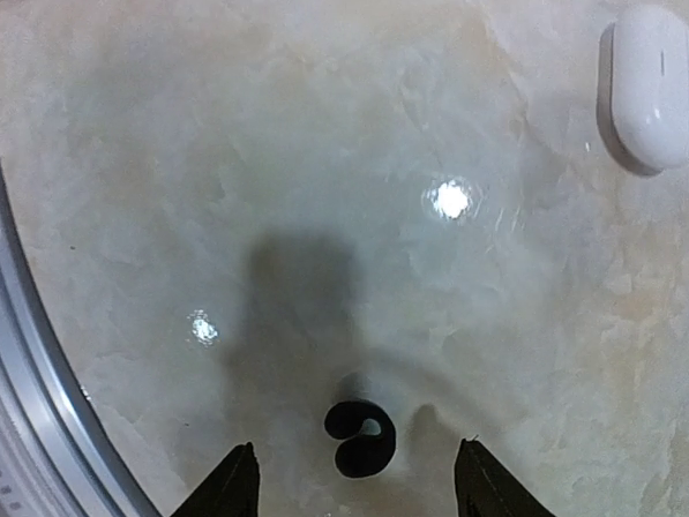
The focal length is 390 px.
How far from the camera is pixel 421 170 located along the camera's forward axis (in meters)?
0.124

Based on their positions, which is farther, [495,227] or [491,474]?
[495,227]

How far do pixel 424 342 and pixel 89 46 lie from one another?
18.9 cm

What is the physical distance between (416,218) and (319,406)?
72 mm

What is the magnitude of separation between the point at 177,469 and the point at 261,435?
0.146 feet

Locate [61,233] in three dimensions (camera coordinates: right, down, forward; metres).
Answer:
(-0.121, -0.011, 0.138)

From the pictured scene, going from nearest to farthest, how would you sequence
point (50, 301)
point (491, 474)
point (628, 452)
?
point (491, 474) → point (628, 452) → point (50, 301)

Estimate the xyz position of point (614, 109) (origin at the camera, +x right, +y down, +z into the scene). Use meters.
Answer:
(0.095, -0.053, 0.109)

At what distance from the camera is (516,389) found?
0.405 feet

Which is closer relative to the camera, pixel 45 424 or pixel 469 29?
pixel 469 29

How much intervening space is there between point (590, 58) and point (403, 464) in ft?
0.551

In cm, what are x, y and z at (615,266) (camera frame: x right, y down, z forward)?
(9.8, 0.3, 11.9)

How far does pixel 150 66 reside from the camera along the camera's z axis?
5.22 inches

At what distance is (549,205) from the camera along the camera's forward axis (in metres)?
0.121

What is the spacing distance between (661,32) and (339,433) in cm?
18.4

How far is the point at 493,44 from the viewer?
12.0cm

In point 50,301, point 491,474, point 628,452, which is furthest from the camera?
point 50,301

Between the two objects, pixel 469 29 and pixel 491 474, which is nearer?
pixel 491 474

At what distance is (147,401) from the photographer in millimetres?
136

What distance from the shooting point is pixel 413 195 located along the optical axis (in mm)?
125

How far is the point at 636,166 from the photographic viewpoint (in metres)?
0.116

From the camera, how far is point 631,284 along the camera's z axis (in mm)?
118

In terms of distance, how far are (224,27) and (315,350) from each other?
0.125 m
